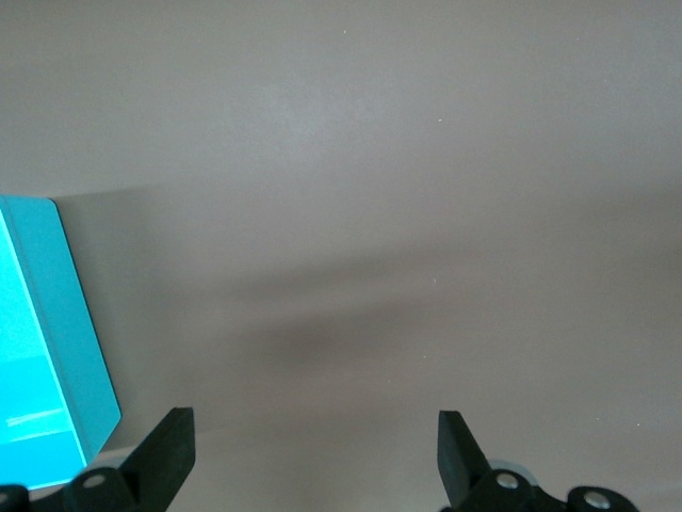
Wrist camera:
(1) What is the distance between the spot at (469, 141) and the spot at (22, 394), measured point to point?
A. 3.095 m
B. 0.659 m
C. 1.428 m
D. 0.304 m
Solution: B
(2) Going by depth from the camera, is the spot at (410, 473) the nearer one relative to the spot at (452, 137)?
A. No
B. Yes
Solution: A
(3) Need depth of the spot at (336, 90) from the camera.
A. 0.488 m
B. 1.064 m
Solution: A
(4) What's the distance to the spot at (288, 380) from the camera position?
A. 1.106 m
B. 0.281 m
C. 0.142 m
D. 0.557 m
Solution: D
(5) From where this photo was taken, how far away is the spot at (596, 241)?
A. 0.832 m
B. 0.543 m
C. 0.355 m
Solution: B
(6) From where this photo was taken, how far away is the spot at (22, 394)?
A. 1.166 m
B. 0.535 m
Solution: B
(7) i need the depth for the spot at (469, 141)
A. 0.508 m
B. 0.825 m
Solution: A
